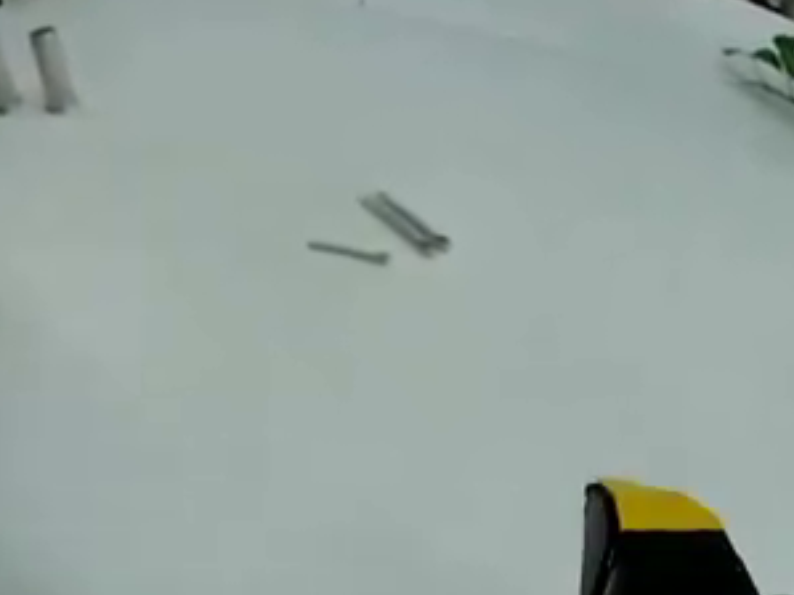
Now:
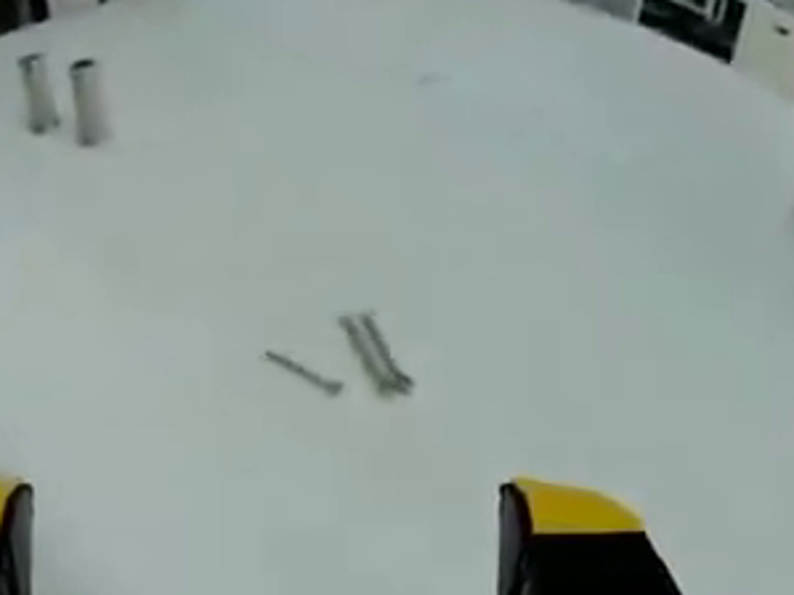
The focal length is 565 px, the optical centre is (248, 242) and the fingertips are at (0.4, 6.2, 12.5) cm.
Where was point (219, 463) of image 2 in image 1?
[302, 344]
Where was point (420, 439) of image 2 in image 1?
[469, 292]
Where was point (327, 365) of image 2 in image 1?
[368, 239]
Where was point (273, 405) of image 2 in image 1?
[332, 284]
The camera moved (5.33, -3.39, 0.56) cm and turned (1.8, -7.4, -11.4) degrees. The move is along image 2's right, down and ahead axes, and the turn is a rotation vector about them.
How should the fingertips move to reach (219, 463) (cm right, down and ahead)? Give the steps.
In image 1: (302, 344)
Lens distortion: small
Corrected for the turn = (302, 344) rotated by (-1.8, 7.4, 11.4) degrees = (353, 381)
Disparity in x = 353 - 219 = 134 px
Pixels from centre = 353 - 248 = 105 px
Depth = (focal length * move right - pixels from centre * move ahead) / disparity = (565 * 5.33 - 105 * 0.56) / 134 = (3011.45 - 58.8) / 134 = 2952.65 / 134 = 22.0 cm
Right of the camera ≈ -1.2 cm
Down from the camera ≈ 9.1 cm
From the fingertips = (right, down, depth) - fingertips = (-1.2, 9.1, 22.0) - (0.4, 6.2, 12.5) = (-1.6, 2.9, 9.5) cm
Would closing now pinch that exact spot? no
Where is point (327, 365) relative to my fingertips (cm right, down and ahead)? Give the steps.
In image 1: (368, 239)
Lens distortion: small
Corrected for the turn = (368, 239) rotated by (-1.8, 7.4, 11.4) degrees = (443, 289)
Disparity in x = 443 - 327 = 116 px
Pixels from centre = 443 - 248 = 195 px
Depth = (focal length * move right - pixels from centre * move ahead) / disparity = (565 * 5.33 - 195 * 0.56) / 116 = (3011.45 - 109.2) / 116 = 2902.25 / 116 = 25.0 cm
Right of the camera ≈ 3.6 cm
Down from the camera ≈ 5.6 cm
From the fingertips = (right, down, depth) - fingertips = (3.6, 5.6, 25.0) - (0.4, 6.2, 12.5) = (3.2, -0.6, 12.5) cm
Would closing now pinch that exact spot? no
